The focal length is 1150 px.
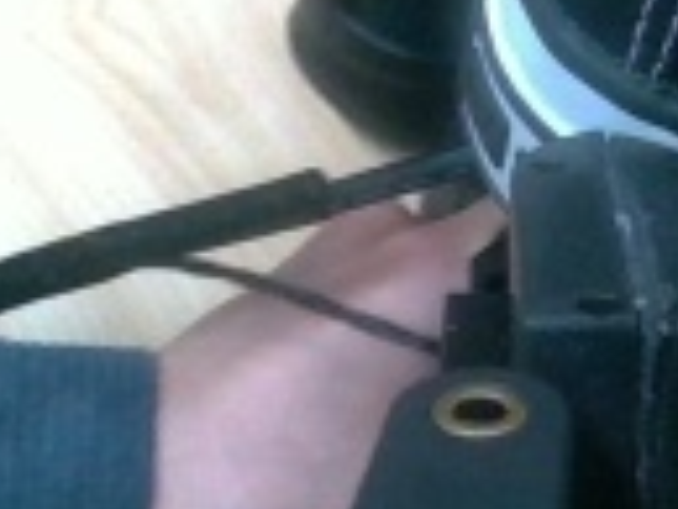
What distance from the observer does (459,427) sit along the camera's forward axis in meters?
0.073

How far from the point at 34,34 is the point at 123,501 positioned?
0.760ft

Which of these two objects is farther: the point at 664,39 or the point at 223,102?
the point at 223,102

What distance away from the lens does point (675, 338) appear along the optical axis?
0.254 feet

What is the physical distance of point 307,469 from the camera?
238mm

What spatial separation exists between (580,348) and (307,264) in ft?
0.588

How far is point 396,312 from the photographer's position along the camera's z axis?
23.7cm

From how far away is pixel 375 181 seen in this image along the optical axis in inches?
8.38

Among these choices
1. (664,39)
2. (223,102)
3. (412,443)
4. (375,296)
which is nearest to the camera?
(412,443)

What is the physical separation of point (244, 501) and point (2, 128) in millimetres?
205

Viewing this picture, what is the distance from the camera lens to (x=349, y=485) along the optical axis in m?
0.239

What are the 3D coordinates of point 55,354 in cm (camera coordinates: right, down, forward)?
(-5.8, 2.0, 25.1)

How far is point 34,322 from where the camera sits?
0.355 meters

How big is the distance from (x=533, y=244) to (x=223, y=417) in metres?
0.159

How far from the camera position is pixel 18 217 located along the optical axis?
376 mm

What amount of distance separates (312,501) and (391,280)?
0.047 meters

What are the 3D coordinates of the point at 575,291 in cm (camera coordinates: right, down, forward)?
(1.8, 0.3, 8.3)

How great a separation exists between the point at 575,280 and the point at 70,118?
332 mm

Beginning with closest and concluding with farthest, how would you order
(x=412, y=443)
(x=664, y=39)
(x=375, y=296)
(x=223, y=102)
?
1. (x=412, y=443)
2. (x=664, y=39)
3. (x=375, y=296)
4. (x=223, y=102)

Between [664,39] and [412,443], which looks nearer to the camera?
[412,443]

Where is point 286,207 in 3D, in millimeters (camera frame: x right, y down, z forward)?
(-9, -9, 221)

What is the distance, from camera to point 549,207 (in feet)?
0.314

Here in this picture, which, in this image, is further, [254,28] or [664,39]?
[254,28]
